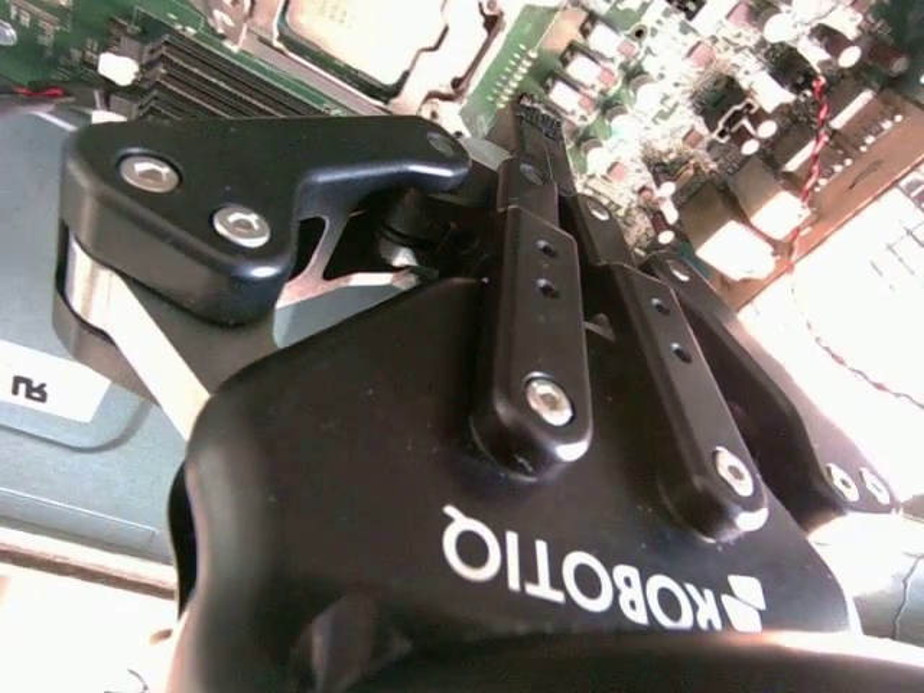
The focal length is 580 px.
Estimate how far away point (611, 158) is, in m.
0.210
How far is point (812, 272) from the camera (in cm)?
19.3
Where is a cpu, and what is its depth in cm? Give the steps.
Position in the image: (360, 26)
Edge pixels: (308, 43), (435, 43)
Apparent size = 435 - 308 = 127 px
Physical size: about 4.0 cm
Depth = focal length * physical size / apparent size = 580 * 4.0 / 127 = 18.3 cm
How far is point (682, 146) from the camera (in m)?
0.207
